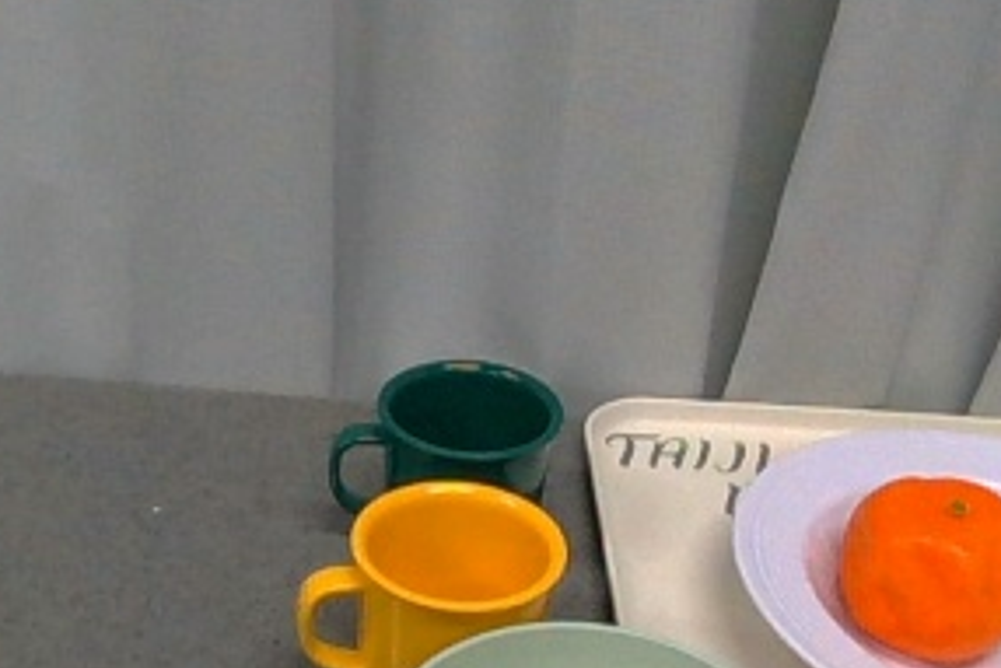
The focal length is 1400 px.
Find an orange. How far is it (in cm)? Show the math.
Pixel: (936, 557)
Opposite edges: (939, 480), (939, 662)
Span in the image = 662 - 480 = 182 px
Real span ≈ 7.2 cm
Distance = focal length · real span / span in the image = 1400 · 7.2 / 182 = 55.4 cm
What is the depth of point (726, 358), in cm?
70.4
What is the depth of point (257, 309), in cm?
69.5
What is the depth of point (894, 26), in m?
0.589
